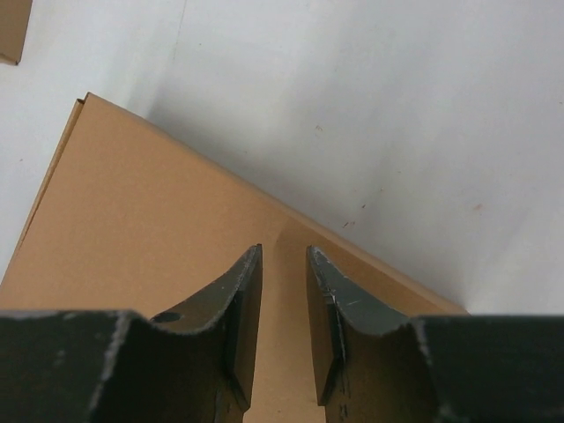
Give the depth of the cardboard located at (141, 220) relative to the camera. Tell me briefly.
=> Measured from the camera, the cardboard located at (141, 220) is 19.8 cm away.
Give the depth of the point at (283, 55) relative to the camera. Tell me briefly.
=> Measured from the camera, the point at (283, 55) is 24.0 cm away.
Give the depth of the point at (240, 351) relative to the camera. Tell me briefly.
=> Measured from the camera, the point at (240, 351) is 7.9 cm away.
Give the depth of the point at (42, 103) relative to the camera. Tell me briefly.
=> Measured from the camera, the point at (42, 103) is 31.7 cm away.
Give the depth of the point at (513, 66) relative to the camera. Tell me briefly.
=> Measured from the camera, the point at (513, 66) is 19.4 cm away.
